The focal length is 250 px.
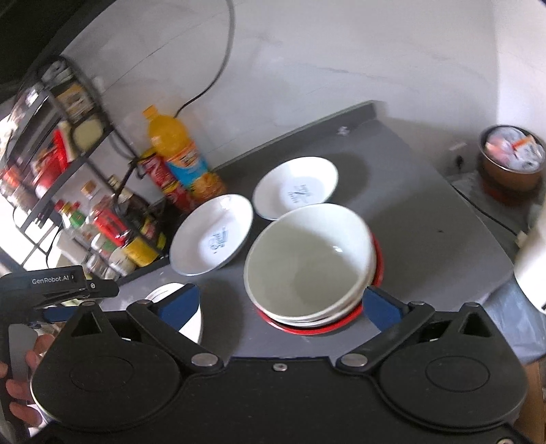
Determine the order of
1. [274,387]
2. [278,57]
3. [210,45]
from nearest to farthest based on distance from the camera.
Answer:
1. [274,387]
2. [210,45]
3. [278,57]

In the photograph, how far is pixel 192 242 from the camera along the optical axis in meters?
0.539

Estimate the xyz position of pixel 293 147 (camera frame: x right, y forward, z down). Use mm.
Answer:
(34, 618, -197)

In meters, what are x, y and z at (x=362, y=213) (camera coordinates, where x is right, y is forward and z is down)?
(0.141, 0.420, -0.020)

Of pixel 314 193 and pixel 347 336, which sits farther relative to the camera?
pixel 314 193

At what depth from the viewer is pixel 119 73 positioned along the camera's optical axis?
1.350 ft

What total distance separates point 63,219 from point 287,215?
74.8cm

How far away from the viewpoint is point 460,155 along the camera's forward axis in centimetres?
72.5

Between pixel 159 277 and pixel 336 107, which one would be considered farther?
pixel 336 107

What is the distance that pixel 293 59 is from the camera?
1.567 ft

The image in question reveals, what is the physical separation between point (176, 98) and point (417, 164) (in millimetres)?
539

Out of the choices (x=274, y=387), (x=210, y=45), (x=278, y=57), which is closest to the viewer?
(x=274, y=387)

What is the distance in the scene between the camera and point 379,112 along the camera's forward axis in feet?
1.951

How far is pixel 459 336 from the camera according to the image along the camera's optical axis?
5.6 cm

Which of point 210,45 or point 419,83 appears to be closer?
point 210,45

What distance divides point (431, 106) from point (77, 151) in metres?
0.894

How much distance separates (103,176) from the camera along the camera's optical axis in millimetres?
410

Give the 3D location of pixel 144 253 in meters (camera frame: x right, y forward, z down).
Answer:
(-0.308, 0.512, 0.065)

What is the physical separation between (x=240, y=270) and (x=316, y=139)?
37.8cm

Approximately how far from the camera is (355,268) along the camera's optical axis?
31.3 cm

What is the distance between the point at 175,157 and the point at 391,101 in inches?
22.14

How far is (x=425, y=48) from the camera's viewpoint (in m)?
0.466

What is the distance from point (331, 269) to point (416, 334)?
0.271m
